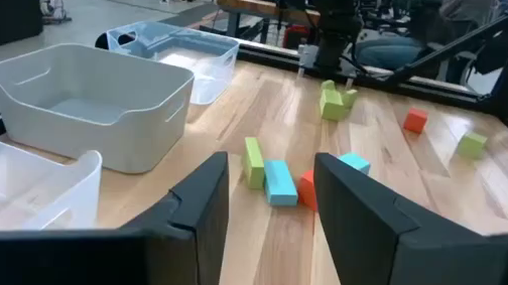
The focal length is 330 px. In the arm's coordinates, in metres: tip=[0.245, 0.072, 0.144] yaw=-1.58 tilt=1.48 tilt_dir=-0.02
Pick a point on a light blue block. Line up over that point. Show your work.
Light blue block: pixel (280, 185)
Going straight down, the gripper lands: below the image
Error right in the image ≈ 0.041 m
Error up in the image ≈ 0.188 m
Image right, in the arm's axes = (cos(yaw), sin(yaw)) = (cos(-1.58), sin(-1.58)) = (-0.009, -1.000)
Image up, in the arm's axes = (-sin(yaw), cos(yaw)) = (1.000, -0.009)
Move = error right × image right + error up × image up = 0.041 × (-0.009, -1.000) + 0.188 × (1.000, -0.009) = (0.188, -0.043) m
Target = tip + move = (0.245, 0.072) + (0.188, -0.043) = (0.433, 0.029) m
Distance to move = √(0.188² + (-0.043)²) = 0.193 m
Lined up already (within 0.02 m)? 0.193 ≥ 0.02, so no
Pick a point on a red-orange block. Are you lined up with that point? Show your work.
Red-orange block: pixel (304, 180)
Going straight down, the gripper lands: below the image
Error right in the image ≈ 0.065 m
Error up in the image ≈ 0.187 m
Image right, in the arm's axes = (cos(yaw), sin(yaw)) = (cos(-1.58), sin(-1.58)) = (-0.009, -1.000)
Image up, in the arm's axes = (-sin(yaw), cos(yaw)) = (1.000, -0.009)
Move = error right × image right + error up × image up = 0.065 × (-0.009, -1.000) + 0.187 × (1.000, -0.009) = (0.186, -0.067) m
Target = tip + move = (0.245, 0.072) + (0.186, -0.067) = (0.431, 0.005) m
Distance to move = √(0.186² + (-0.067)²) = 0.198 m
Lined up (within 0.02 m)? 0.198 ≥ 0.02, so no
